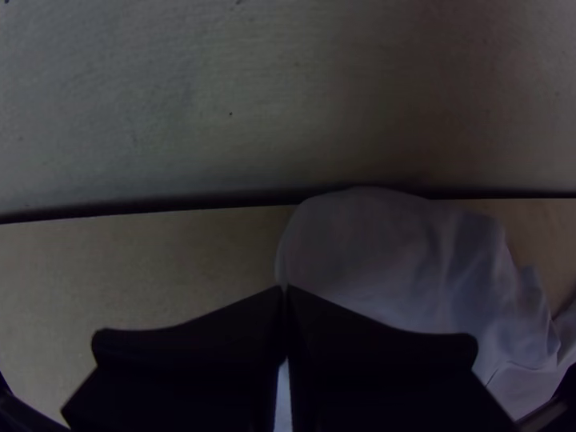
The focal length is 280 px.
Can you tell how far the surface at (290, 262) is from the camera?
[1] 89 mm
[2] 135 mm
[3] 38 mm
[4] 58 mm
2
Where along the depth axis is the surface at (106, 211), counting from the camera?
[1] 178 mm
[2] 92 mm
1
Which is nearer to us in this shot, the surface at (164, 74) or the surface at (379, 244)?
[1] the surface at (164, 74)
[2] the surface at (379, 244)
1
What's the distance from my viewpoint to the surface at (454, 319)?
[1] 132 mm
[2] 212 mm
1
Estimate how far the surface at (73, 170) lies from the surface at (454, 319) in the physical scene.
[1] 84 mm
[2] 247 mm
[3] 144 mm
2
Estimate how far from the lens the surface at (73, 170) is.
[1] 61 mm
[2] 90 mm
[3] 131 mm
3
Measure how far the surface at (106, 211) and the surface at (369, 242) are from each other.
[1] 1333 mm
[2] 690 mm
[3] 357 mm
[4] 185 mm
4
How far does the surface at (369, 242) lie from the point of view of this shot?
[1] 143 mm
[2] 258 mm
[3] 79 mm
1
